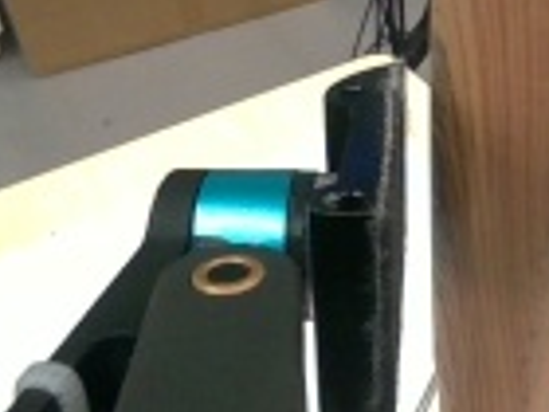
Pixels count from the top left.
Which of the spot at (x=209, y=374) and the spot at (x=56, y=76) is the camera farther from? the spot at (x=56, y=76)
So how far is the spot at (x=119, y=52) from the spot at (x=311, y=139)? Roughly is fine. 146 cm
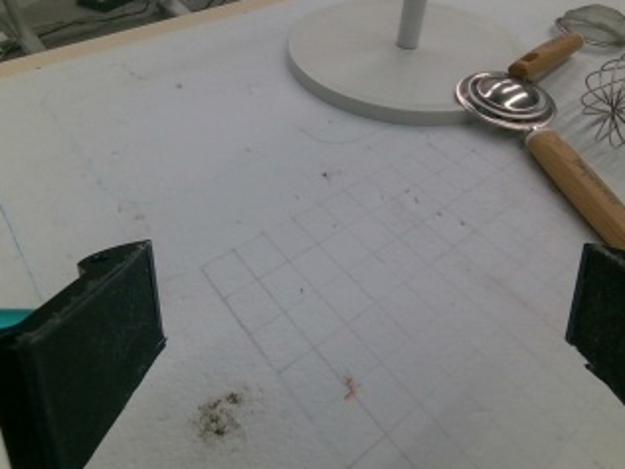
So how far is the spot at (x=26, y=254) from the spot at (x=242, y=236)? Roughly is fine. 11 cm
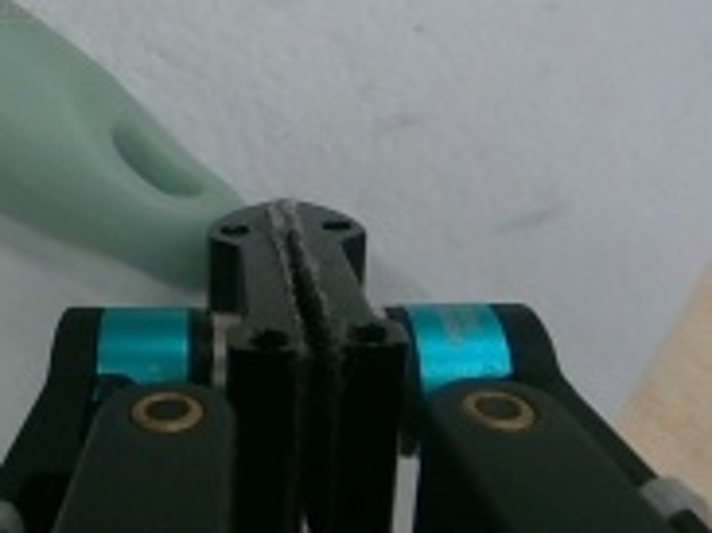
So how far is the spot at (x=538, y=363) from the spot at (x=282, y=196)? Roughly is fine. 5 cm
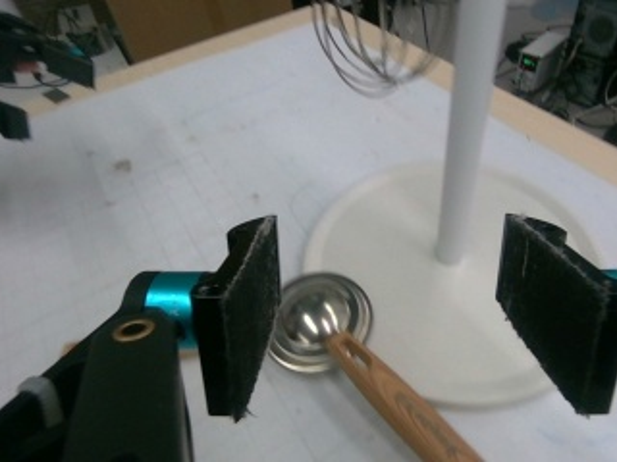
So how far is the spot at (x=93, y=270) from the spot at (x=105, y=312)? Roughly is fine. 5 cm
